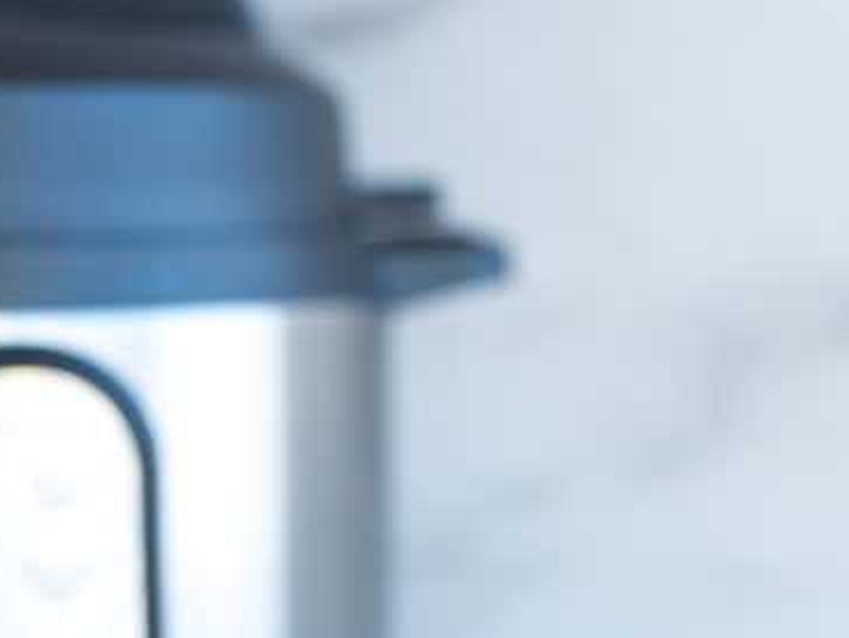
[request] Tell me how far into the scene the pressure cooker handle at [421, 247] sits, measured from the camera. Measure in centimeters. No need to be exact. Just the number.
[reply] 76
